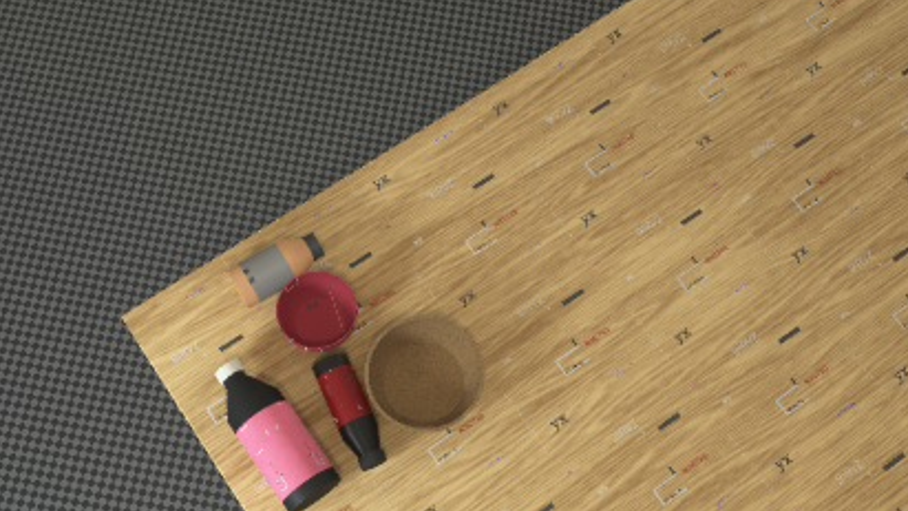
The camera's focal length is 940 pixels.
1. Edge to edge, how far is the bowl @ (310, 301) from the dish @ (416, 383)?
Around 2.8cm
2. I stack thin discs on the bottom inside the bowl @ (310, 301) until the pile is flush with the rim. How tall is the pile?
Around 4.2cm
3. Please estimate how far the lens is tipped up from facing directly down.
Around 21 degrees
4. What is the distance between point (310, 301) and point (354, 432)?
Around 17.2cm
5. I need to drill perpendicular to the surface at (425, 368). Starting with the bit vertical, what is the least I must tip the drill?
Around 0 degrees
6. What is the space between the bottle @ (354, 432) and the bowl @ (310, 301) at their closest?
Around 0.8cm
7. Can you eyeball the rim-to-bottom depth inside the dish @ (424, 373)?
Around 3.9cm
